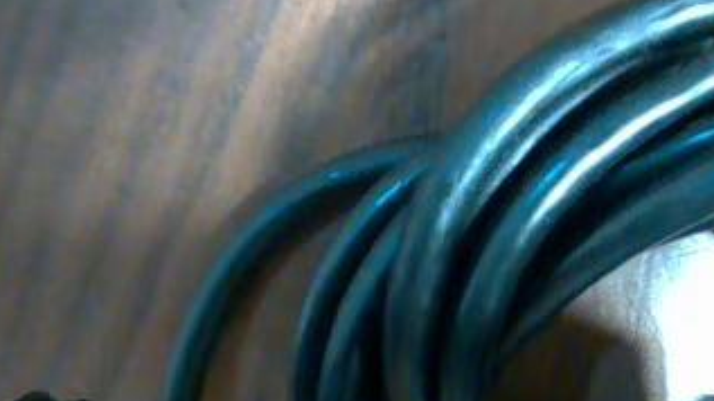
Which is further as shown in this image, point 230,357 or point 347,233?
point 230,357

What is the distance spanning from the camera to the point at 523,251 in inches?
2.73

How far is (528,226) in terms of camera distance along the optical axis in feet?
0.225

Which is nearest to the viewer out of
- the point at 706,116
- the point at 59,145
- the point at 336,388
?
the point at 706,116

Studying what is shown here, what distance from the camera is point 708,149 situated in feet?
0.210

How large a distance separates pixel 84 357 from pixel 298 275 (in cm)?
3.7

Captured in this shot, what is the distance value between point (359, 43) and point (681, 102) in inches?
1.95

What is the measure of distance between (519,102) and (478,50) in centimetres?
3.6

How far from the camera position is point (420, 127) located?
0.103 m

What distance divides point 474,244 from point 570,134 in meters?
0.014

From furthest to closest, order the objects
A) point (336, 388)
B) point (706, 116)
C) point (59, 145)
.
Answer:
point (59, 145)
point (336, 388)
point (706, 116)

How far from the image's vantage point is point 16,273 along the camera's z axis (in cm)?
11.4

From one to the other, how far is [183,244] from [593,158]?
6.6 cm

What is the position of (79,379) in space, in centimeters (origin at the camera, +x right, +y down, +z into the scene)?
(-4.3, 2.8, 11.6)

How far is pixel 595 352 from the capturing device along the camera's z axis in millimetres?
105

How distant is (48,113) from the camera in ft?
0.358

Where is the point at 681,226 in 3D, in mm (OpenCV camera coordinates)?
(30, 2, 66)

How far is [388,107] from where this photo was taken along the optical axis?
103 millimetres

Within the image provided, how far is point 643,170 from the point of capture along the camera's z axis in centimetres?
6.7

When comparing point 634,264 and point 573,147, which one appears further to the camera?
point 634,264

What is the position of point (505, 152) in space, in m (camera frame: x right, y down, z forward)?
(0.014, -0.005, 0.068)

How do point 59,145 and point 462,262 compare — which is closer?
point 462,262
